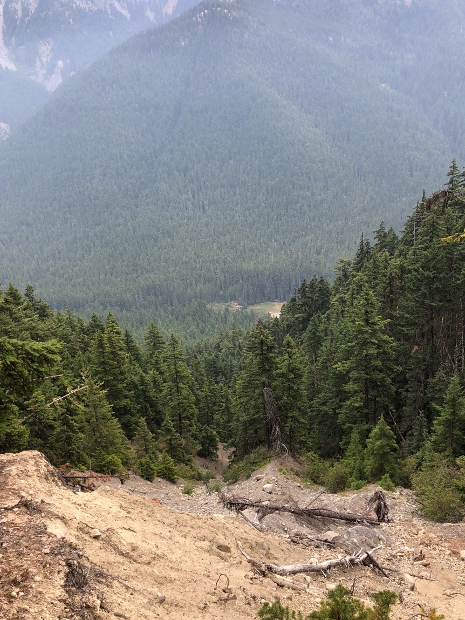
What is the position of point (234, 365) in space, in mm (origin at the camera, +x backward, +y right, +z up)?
(-75423, 434, -9525)

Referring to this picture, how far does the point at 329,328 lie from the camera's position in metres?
44.5

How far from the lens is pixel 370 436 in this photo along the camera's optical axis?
23901 millimetres

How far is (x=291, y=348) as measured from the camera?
1187 inches

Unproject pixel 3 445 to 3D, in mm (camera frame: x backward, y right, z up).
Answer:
(-17582, -9155, -5446)

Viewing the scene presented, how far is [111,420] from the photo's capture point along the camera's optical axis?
29350 millimetres

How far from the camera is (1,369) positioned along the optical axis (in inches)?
363

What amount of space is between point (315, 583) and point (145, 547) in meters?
4.01

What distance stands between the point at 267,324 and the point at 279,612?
238 feet

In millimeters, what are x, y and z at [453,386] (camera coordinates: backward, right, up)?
(-21967, 11137, -3872)

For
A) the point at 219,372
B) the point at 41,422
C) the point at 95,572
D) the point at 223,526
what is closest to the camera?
the point at 95,572

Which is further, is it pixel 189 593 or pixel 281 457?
pixel 281 457

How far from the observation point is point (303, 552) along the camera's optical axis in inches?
470

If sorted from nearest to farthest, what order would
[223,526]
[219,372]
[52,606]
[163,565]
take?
[52,606]
[163,565]
[223,526]
[219,372]

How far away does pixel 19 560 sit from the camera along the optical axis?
7015 mm

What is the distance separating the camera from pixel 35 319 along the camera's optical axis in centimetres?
3522

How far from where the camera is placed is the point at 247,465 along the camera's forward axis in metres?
30.0

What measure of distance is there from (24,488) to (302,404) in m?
23.8

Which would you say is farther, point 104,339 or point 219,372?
point 219,372

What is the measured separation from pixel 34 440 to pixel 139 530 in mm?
12946

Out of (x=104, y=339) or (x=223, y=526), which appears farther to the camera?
(x=104, y=339)

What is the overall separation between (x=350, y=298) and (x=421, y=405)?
1624cm

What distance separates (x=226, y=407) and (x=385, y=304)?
79.1 ft
